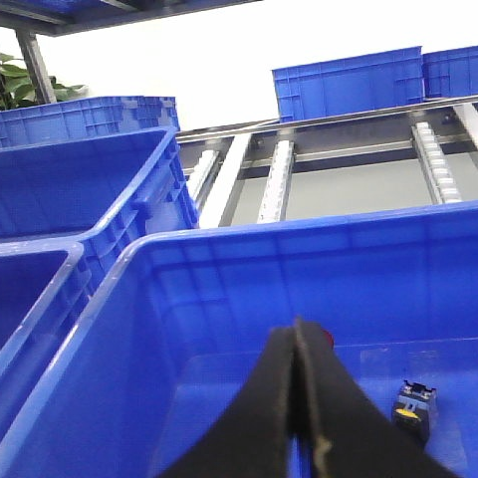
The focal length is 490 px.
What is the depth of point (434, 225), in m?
0.433
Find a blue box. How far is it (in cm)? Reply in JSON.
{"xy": [104, 191], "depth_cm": 81.2}
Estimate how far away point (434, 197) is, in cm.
78.9
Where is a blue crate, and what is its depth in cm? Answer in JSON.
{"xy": [380, 80], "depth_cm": 135.6}
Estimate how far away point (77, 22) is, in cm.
197.3
